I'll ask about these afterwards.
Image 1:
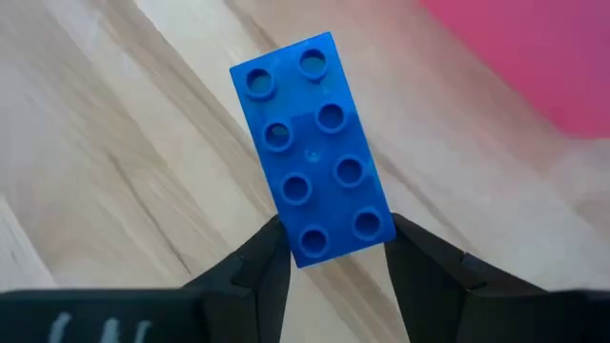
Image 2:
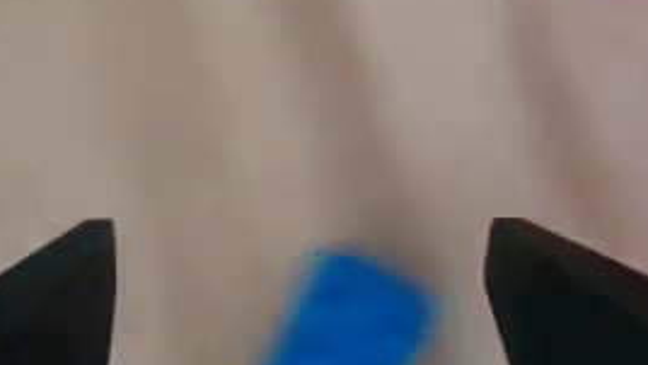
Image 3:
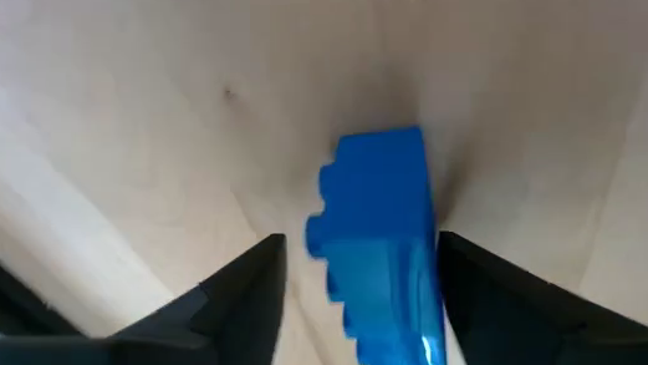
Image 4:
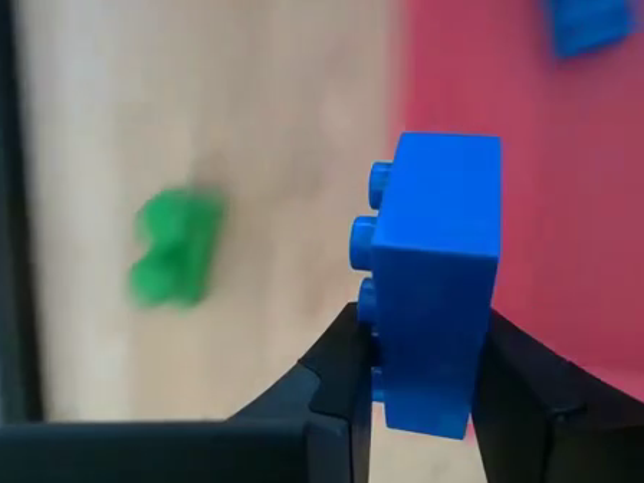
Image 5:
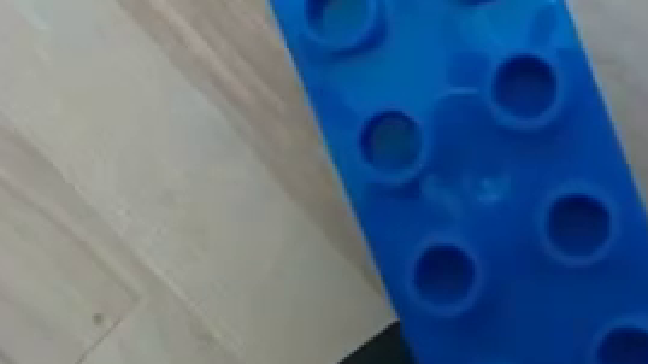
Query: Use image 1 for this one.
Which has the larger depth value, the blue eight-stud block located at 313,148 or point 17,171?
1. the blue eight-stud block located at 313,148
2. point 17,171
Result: 2.
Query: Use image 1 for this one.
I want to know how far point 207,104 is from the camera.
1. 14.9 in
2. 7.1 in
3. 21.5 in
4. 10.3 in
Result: 2.
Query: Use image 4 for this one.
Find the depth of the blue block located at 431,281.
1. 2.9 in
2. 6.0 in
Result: 1.
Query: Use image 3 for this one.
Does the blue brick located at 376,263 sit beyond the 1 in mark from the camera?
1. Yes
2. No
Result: 1.
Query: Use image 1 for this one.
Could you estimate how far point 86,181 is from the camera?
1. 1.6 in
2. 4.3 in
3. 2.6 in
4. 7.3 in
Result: 4.
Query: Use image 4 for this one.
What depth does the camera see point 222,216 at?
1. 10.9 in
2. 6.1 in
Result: 1.
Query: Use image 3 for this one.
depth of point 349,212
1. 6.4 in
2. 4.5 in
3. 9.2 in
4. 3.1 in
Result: 4.
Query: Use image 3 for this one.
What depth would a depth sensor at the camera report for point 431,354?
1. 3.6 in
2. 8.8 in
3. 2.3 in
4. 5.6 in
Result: 1.
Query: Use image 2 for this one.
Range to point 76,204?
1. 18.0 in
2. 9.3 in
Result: 2.
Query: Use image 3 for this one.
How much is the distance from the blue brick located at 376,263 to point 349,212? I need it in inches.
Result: 0.4 in.
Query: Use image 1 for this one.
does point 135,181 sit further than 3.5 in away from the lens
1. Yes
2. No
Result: 1.
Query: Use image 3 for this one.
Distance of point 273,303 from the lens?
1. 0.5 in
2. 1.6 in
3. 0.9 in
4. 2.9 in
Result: 4.
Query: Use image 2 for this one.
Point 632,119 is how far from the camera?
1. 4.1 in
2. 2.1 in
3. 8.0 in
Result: 3.
